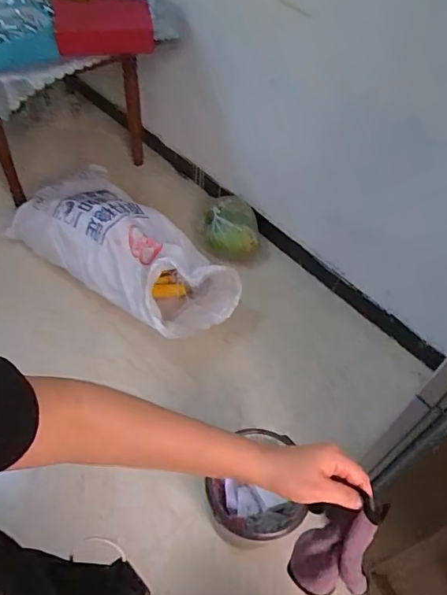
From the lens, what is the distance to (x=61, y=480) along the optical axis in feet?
4.604

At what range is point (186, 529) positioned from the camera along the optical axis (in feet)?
4.585

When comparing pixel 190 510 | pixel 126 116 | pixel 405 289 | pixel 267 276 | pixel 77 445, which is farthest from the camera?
pixel 126 116

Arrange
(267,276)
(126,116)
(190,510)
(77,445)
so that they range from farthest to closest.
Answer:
1. (126,116)
2. (267,276)
3. (190,510)
4. (77,445)

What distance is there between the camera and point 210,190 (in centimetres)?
233.4

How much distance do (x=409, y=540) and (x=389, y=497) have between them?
0.159 metres

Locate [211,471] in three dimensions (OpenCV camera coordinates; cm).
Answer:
(-1.2, 17.1, 46.3)

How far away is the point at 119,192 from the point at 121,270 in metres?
0.388

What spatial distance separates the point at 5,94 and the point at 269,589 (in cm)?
161.9

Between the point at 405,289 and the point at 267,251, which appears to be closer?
the point at 405,289

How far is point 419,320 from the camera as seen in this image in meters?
1.775

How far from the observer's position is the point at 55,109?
2.303 metres

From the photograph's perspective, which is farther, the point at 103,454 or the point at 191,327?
the point at 191,327

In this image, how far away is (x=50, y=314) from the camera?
1863 mm

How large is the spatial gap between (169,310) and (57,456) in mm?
1359

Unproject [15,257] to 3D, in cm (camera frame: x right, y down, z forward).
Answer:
(-82.7, -15.9, 187.3)

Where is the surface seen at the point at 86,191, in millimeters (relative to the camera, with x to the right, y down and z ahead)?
(-523, -405, 1799)

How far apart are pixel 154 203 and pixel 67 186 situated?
46.9 centimetres

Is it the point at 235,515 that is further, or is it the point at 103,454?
the point at 235,515

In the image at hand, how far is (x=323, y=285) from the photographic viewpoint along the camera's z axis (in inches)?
78.73

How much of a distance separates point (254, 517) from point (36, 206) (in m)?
1.298

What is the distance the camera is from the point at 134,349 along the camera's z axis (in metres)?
1.816

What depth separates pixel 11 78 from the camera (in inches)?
54.78
